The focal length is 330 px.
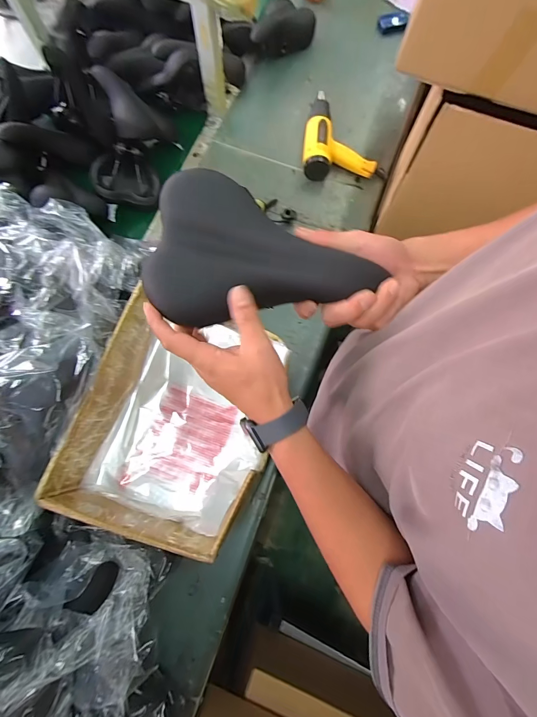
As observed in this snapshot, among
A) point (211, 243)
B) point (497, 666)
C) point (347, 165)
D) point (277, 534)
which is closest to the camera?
point (497, 666)

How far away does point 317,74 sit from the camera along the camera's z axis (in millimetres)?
999

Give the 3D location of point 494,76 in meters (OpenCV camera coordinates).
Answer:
(0.353, -0.440, 0.523)

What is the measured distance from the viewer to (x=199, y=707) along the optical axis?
0.63 meters

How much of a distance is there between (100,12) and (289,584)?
6.230 ft

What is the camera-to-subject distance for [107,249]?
0.72m

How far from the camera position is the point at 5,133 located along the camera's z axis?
0.75 metres

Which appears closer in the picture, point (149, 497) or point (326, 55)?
point (149, 497)

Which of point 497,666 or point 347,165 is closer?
point 497,666

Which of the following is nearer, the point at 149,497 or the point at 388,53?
the point at 149,497

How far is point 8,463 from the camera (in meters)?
0.53

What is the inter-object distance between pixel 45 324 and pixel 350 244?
483 millimetres

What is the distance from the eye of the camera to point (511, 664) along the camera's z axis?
0.16m

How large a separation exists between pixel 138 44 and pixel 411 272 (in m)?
1.13

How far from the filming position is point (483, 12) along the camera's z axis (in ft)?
1.52

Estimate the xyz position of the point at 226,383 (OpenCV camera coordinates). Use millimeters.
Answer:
(-42, 25, 338)

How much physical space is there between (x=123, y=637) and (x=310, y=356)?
61.6 centimetres

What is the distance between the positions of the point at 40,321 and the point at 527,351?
61.7cm

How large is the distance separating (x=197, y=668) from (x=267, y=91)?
140.8 cm

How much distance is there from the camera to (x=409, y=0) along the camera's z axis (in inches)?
42.14

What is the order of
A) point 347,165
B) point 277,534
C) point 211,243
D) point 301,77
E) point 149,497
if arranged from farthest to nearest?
point 277,534 > point 301,77 > point 347,165 > point 149,497 > point 211,243

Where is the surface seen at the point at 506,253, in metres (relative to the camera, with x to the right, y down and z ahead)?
(0.180, -0.079, 0.253)

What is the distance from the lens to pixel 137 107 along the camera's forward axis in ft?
2.75
